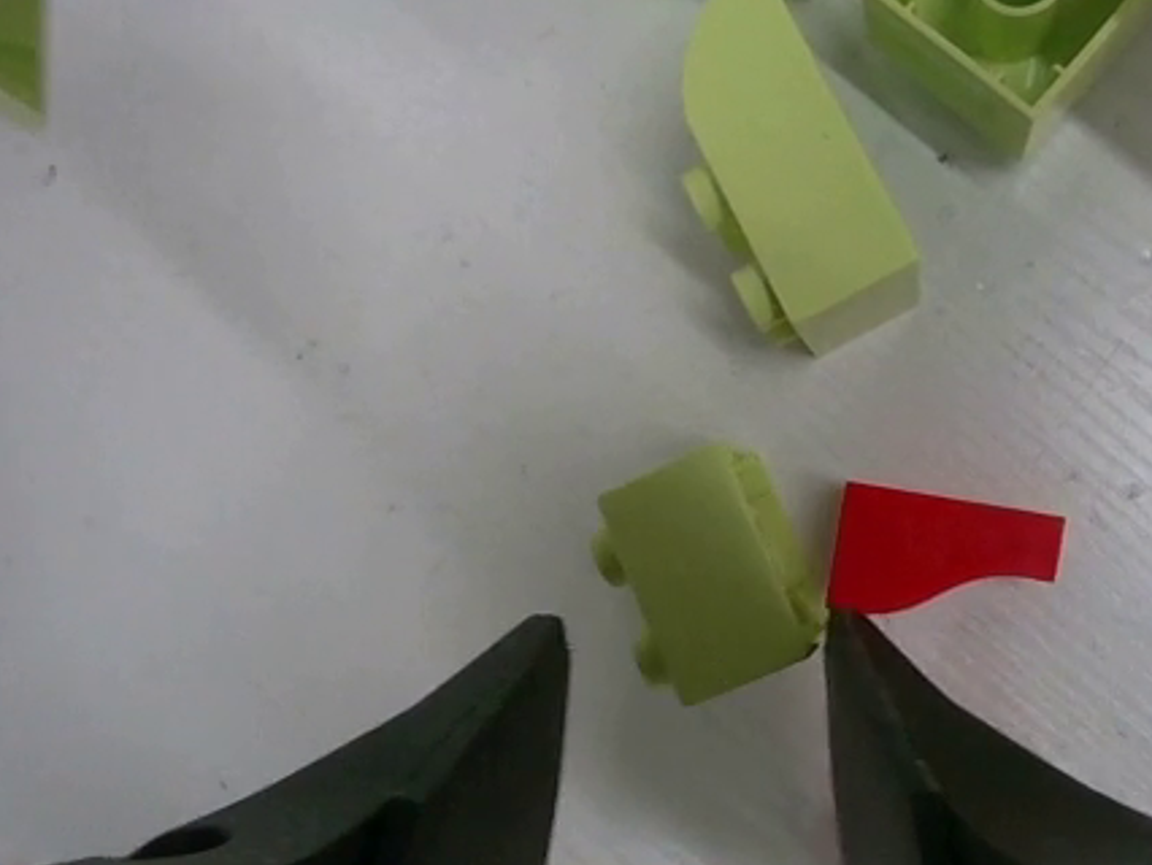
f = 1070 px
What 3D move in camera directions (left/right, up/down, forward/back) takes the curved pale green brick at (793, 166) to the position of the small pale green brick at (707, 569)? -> 11 mm to the left, 53 mm down and 3 mm back
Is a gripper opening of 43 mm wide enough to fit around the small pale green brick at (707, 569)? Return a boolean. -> True
